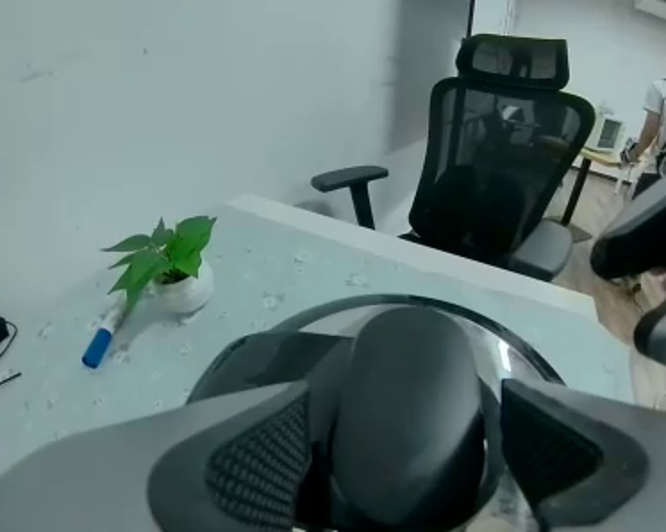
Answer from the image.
Input: distance camera the surface at <379, 363>
Tell me briefly.
Output: 3.9 inches from the camera.
Input: What's the camera's distance to the surface at <657, 202>? Tell me briefly.
Output: That's 2.5 inches.
Input: In this picture, how far from the camera is the surface at <159, 206>? Tell me briefly.
Output: I'd estimate 18.8 inches.
Input: Range to the surface at <288, 18>? Tell me briefly.
Output: 20.3 inches.
Input: I want to know how far the surface at <343, 227> is from the camera. Tell me briefly.
Output: 15.8 inches, roughly.
Input: Can you tell if the surface at <550, 88> is more than 37 inches away from the camera? (Y/N)
Output: N.
